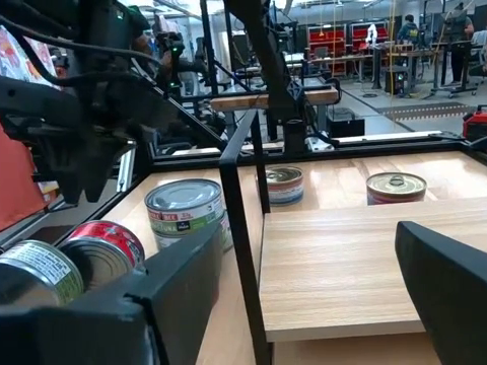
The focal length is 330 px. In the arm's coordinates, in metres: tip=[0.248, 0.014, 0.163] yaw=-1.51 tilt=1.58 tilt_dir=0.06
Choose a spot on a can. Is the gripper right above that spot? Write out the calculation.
Can: pixel (29, 277)
Going straight down, the gripper lands: below the image
Error right in the image: about -0.242 m
Error up in the image: about 0.154 m
Image right, in the arm's axes = (cos(yaw), sin(yaw)) = (cos(-1.51), sin(-1.51)) = (0.061, -0.998)
Image up, in the arm's axes = (-sin(yaw), cos(yaw)) = (0.998, 0.061)
Move = error right * image right + error up * image up = -0.242 * (0.061, -0.998) + 0.154 * (0.998, 0.061) = (0.139, 0.251) m
Goal = tip + move = (0.248, 0.014) + (0.139, 0.251) = (0.387, 0.265) m
Length of the move = sqrt(0.139^2 + 0.251^2) = 0.287 m
Lined up (within 0.02 m)? 0.287 >= 0.02, so no
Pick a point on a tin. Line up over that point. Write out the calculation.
Tin: pixel (393, 187)
Going straight down, the gripper lands: below the image
Error right in the image: about 0.149 m
Error up in the image: about 0.354 m
Image right, in the arm's axes = (cos(yaw), sin(yaw)) = (cos(-1.51), sin(-1.51)) = (0.061, -0.998)
Image up, in the arm's axes = (-sin(yaw), cos(yaw)) = (0.998, 0.061)
Move = error right * image right + error up * image up = 0.149 * (0.061, -0.998) + 0.354 * (0.998, 0.061) = (0.362, -0.127) m
Goal = tip + move = (0.248, 0.014) + (0.362, -0.127) = (0.610, -0.113) m
Length of the move = sqrt(0.362^2 + (-0.127)^2) = 0.384 m
Lined up to begin with (within 0.02 m)? 0.384 >= 0.02, so no
